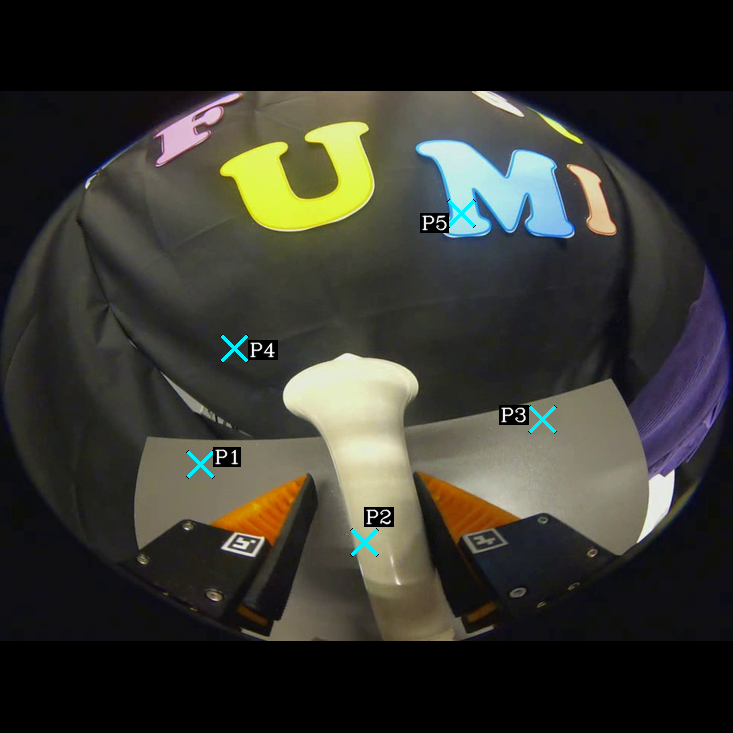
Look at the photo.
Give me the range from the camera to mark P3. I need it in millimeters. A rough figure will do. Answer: 154
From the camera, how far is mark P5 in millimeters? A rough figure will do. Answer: 416
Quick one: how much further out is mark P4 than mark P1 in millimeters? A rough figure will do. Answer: 412
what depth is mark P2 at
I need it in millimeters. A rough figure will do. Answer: 101
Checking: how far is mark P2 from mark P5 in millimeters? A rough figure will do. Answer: 615
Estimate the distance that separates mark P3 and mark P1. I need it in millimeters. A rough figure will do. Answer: 295
